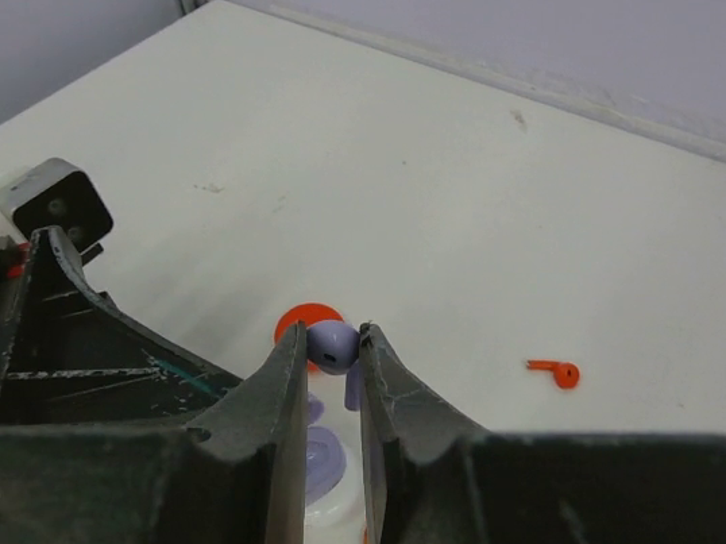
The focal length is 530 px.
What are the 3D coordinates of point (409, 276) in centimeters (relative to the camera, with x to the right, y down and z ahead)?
(3.4, 0.3, 39.4)

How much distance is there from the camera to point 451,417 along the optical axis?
3.24 inches

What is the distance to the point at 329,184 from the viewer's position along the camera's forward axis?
0.459 meters

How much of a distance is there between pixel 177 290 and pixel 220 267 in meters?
0.037

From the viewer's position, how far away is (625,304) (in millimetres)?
373

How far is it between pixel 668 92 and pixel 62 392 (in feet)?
1.602

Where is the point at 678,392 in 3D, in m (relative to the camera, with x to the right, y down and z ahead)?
(0.196, 0.075, 0.332)

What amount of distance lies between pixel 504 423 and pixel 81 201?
0.267 m

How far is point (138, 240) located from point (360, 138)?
220mm

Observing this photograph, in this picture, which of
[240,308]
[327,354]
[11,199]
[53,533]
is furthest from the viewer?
[240,308]

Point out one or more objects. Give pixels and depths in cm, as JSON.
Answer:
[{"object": "lavender earbud", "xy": [335, 343], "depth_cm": 13.3}, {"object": "red earbud", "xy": [556, 373], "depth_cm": 33.5}]

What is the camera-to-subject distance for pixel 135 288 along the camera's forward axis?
0.396 meters

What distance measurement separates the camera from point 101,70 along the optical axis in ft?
1.941

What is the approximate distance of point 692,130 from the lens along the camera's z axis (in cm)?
45.5

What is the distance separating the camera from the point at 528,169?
461 mm

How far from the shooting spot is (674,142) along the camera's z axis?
468 mm

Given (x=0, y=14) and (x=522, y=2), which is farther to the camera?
(x=0, y=14)

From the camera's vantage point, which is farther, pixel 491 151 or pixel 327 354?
pixel 491 151
